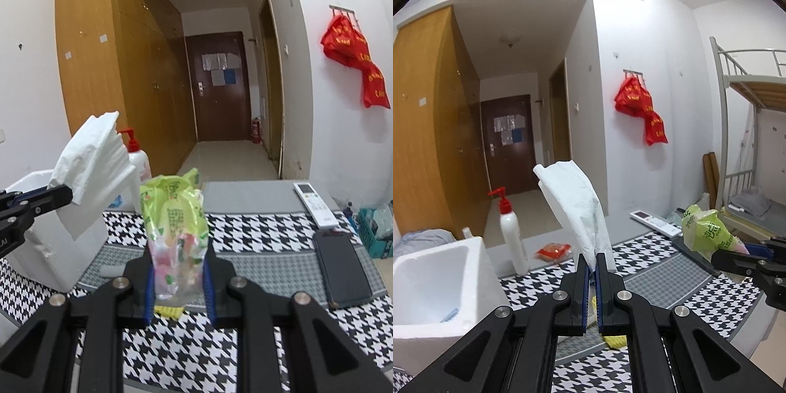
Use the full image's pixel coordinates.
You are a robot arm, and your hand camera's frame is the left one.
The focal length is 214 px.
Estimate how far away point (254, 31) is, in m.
2.570
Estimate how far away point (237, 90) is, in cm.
342.3
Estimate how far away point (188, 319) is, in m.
0.245
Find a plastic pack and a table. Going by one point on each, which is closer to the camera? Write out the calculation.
Plastic pack: pixel (175, 217), depth: about 11.4 cm
Table: pixel (265, 228), depth: about 39.1 cm
Compare the depths: 11.4 < 39.1
Closer: plastic pack
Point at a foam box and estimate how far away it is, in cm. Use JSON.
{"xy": [39, 252], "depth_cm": 25.1}
